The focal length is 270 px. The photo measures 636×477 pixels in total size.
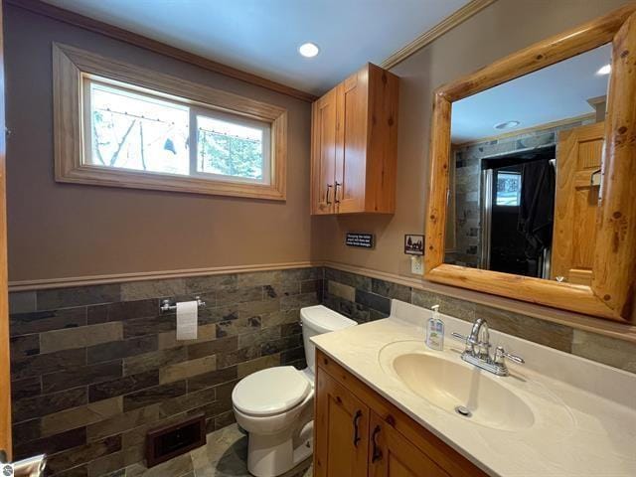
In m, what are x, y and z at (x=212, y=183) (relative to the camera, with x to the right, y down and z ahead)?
(-0.71, -0.37, 1.77)

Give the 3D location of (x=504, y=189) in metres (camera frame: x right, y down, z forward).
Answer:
(0.86, -0.23, 1.22)

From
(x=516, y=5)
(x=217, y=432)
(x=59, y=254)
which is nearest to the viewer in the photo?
(x=516, y=5)

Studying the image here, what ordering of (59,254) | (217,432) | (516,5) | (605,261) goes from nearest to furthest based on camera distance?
1. (605,261)
2. (516,5)
3. (59,254)
4. (217,432)

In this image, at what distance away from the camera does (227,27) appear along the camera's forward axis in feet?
4.66

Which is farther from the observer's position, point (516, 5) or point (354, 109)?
point (354, 109)

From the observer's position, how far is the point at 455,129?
1349mm

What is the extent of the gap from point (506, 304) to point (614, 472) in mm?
590

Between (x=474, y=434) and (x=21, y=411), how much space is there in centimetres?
200

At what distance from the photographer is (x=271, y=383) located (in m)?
1.60

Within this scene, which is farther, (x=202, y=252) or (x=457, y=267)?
(x=202, y=252)

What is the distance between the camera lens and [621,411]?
84cm

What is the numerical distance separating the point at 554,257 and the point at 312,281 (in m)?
1.55

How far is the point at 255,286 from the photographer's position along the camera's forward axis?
1955 mm

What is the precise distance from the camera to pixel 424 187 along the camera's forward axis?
149cm

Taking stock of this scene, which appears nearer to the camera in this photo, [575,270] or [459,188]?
[575,270]

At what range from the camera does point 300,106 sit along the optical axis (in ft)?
6.89

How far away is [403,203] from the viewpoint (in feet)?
5.26

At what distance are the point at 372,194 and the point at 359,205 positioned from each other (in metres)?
0.10

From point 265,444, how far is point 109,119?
2085 mm

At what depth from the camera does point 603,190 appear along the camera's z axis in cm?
89

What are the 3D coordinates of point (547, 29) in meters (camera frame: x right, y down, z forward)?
(0.88, -0.81, 1.02)

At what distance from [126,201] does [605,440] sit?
86.5 inches
